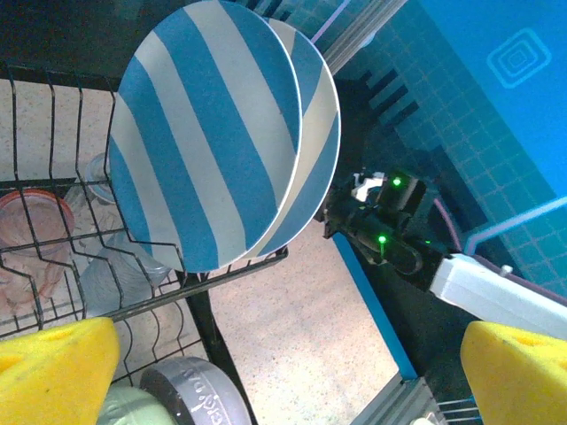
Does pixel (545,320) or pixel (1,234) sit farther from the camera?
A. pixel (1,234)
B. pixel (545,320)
B
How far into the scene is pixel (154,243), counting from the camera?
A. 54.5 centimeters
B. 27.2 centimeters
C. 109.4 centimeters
B
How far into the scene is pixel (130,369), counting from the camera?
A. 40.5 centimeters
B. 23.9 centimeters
A
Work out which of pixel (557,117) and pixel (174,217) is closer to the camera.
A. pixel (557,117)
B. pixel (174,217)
B
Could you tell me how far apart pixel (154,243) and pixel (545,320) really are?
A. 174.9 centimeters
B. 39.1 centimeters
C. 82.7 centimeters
B
